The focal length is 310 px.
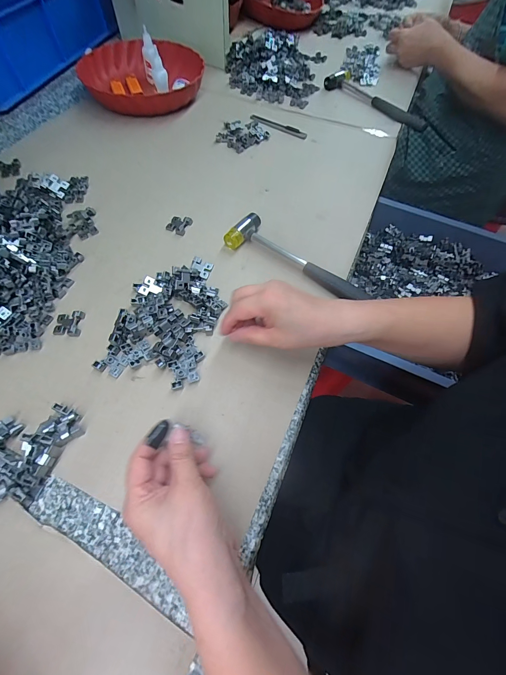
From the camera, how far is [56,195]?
48.3cm

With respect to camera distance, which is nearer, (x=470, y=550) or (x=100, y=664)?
(x=470, y=550)

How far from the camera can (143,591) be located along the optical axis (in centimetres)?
25.3

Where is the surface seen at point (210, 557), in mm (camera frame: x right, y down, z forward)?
(-28, 146, 204)

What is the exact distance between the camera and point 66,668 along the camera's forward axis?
0.222 meters

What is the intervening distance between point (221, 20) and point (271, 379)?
0.832 meters

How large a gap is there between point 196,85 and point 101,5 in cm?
41.8

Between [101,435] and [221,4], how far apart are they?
35.21 inches

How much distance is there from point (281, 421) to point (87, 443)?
7.81 inches

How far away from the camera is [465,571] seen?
15.0cm

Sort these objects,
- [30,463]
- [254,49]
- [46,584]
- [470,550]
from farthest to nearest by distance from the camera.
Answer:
[254,49], [30,463], [46,584], [470,550]

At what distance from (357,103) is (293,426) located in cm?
70.5

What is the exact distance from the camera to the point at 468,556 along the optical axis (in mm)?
151

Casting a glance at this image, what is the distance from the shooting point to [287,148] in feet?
1.931

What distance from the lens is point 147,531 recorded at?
0.215m

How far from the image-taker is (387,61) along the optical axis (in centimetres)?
74.3

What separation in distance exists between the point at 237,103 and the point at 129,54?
0.958 ft

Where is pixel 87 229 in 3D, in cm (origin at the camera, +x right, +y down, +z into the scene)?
(-24.4, -16.0, 45.3)

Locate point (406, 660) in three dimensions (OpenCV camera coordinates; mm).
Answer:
(83, 174, 166)

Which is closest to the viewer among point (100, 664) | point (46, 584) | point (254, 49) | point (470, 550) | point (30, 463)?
point (470, 550)

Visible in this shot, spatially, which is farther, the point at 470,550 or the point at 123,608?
the point at 123,608

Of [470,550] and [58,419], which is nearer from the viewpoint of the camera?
[470,550]

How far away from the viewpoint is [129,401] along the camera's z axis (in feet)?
1.091
